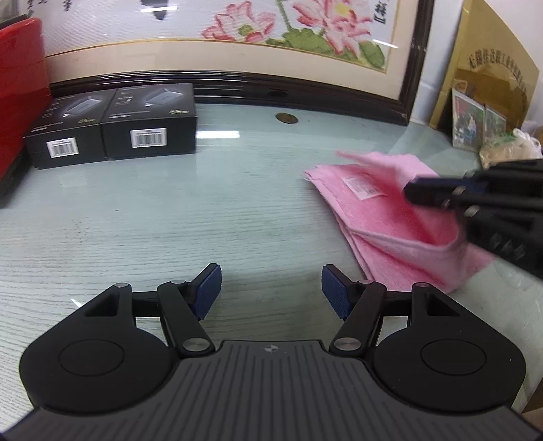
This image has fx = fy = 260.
**Question:** Quick one: pixel column 101, row 148 nearer the lens than pixel column 173, row 71?
**Answer:** yep

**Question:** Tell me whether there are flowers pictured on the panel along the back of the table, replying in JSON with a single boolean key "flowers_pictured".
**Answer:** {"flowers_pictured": true}

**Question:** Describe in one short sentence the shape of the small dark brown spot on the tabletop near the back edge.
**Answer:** It looks like a flat oval.

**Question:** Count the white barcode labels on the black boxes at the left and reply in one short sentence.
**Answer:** There are two white barcode labels.

